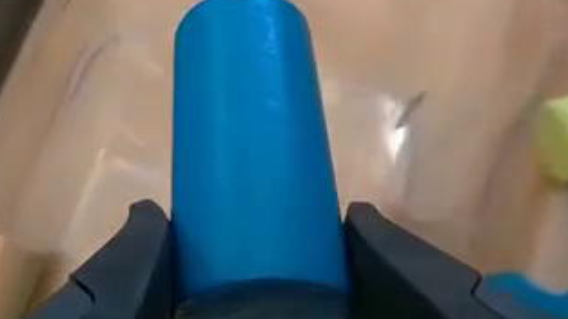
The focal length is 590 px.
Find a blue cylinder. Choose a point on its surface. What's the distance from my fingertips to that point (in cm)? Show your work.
Where the fingertips would meet: pixel (252, 235), depth ≈ 11.0 cm
Blue cylinder: pixel (262, 289), depth ≈ 8.5 cm
Ahead = object depth - fingertip depth = 8.5 - 11.0 = -2.5 cm
Right of the fingertips ≈ -0.1 cm
Down from the fingertips ≈ 0.4 cm
Straight-line distance = sqrt(ahead^2 + right^2 + down^2) = sqrt((-2.5)^2 + (-0.1)^2 + 0.4^2) = 2.5 cm
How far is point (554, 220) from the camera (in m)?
0.212
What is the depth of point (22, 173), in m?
0.252
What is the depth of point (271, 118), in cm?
10.0
